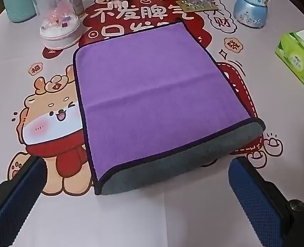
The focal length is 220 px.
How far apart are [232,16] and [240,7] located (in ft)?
0.179

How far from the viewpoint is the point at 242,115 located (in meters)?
0.374

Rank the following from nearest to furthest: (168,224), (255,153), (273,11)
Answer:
(168,224), (255,153), (273,11)

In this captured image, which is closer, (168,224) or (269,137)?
(168,224)

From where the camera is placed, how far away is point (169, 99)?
0.389 metres

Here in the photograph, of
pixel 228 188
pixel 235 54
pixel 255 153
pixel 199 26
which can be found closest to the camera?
pixel 228 188

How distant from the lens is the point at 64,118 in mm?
368

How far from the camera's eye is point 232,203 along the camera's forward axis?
0.300 metres

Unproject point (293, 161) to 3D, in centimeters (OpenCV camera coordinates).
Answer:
(25.6, 7.7, 33.1)

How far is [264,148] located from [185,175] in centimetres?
15.0

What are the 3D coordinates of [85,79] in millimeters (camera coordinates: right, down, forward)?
(-132, -84, 408)

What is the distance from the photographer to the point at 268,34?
0.517 m

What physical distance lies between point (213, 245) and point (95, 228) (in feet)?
0.553

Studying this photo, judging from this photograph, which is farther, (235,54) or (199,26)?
(199,26)

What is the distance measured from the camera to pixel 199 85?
40.7 cm

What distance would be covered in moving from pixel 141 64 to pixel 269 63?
30.7 centimetres

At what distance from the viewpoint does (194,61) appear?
17.36 inches

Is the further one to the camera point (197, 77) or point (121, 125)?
point (197, 77)

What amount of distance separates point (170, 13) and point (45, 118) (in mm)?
425

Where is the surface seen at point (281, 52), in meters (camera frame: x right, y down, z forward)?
(0.326, -0.163, 0.450)

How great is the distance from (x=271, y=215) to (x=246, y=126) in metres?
0.286

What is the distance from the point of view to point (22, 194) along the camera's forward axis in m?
0.080

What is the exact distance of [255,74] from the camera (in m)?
0.434
